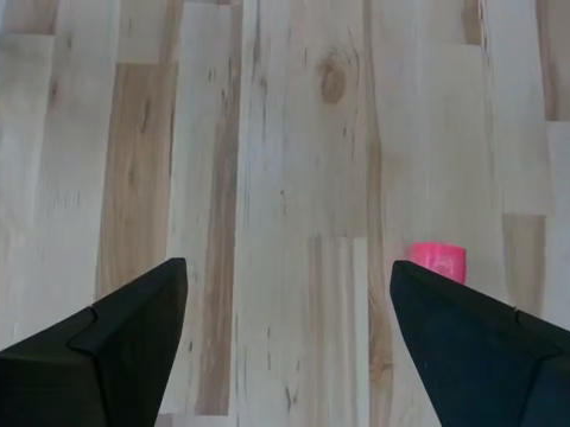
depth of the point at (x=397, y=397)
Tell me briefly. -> Looks like 24.7 centimeters.
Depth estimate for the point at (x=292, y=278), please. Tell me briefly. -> Roughly 25.2 centimeters.
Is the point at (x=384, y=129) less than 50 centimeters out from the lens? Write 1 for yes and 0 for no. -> 1
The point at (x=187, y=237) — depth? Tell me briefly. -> Roughly 24.7 centimeters.
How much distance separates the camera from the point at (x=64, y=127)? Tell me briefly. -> Around 24.9 centimeters.
